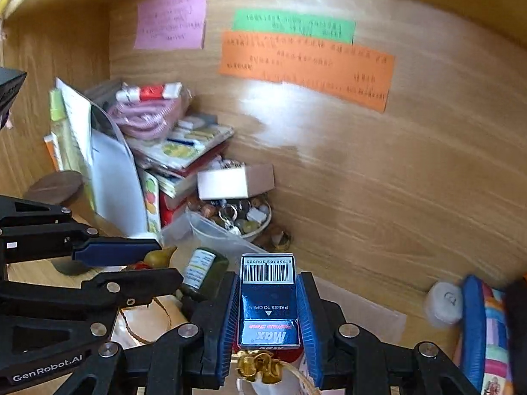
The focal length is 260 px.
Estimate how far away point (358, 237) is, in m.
0.332
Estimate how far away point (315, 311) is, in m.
0.087
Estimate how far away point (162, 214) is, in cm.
31.6
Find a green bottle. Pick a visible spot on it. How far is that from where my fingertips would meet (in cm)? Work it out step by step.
Where the fingertips would meet: pixel (267, 288), depth ≈ 12.9 cm
Green bottle: pixel (206, 268), depth ≈ 26.0 cm
Forward = object depth - fingertip depth = 26.0 - 12.9 = 13.1 cm
Right of the fingertips ≈ -6.1 cm
Down from the fingertips ≈ 1.7 cm
Total distance = sqrt(forward^2 + right^2 + down^2) = sqrt(13.1^2 + (-6.1)^2 + 1.7^2) = 14.6 cm
